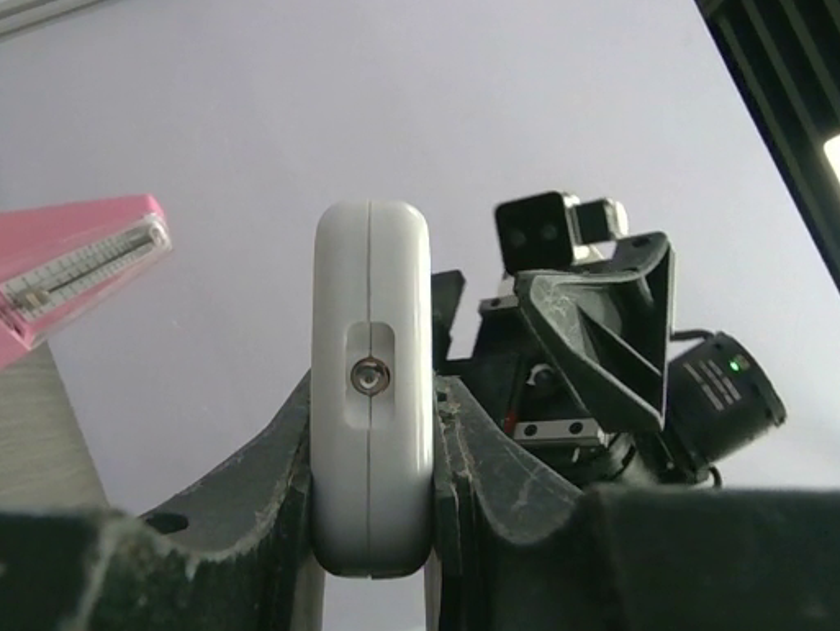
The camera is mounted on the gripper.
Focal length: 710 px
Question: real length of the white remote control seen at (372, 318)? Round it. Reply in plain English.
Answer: My estimate is 5 cm.

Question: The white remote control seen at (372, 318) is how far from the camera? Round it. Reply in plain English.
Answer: Somewhere near 10 cm.

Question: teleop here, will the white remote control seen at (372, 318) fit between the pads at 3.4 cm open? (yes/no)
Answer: Yes

